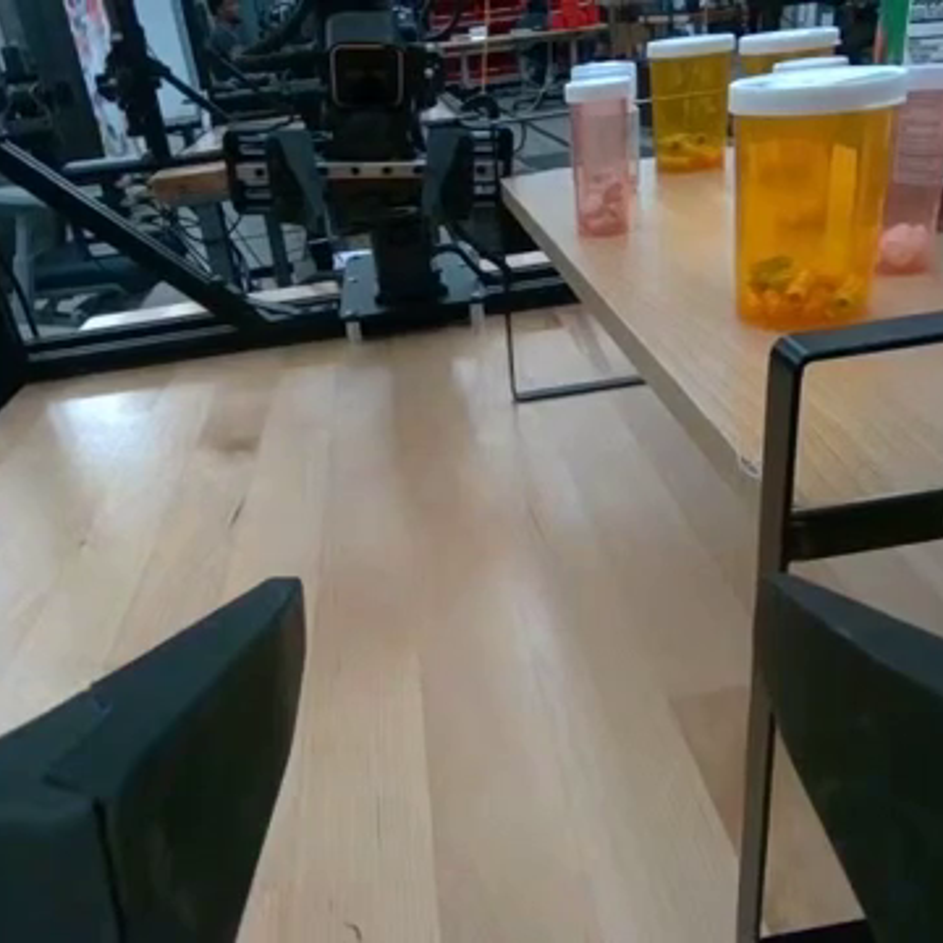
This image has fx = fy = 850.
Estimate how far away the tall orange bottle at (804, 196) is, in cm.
22.0
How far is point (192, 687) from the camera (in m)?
0.072
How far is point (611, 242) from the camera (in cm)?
34.9
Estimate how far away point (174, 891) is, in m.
0.066
